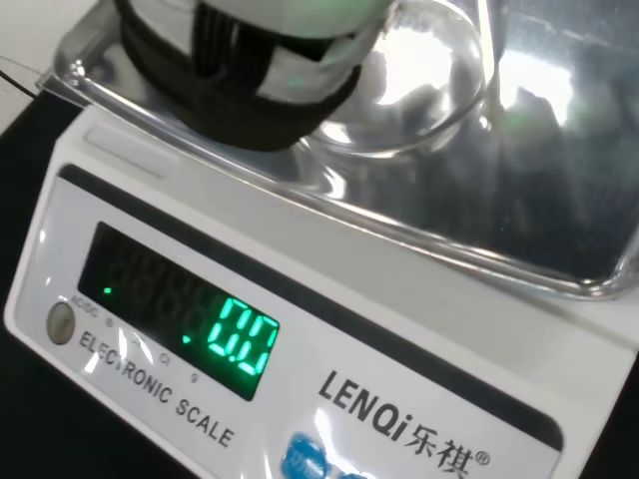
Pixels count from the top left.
> From the camera's point of view, is pixel <233, 299> more than 3 inches away?
yes
> Which is nearer to us in this shot, pixel <499, 410> or pixel <264, 281>?
pixel <499, 410>
> How far does pixel <93, 181> lie from the point of view of this shot, in inches?
7.9
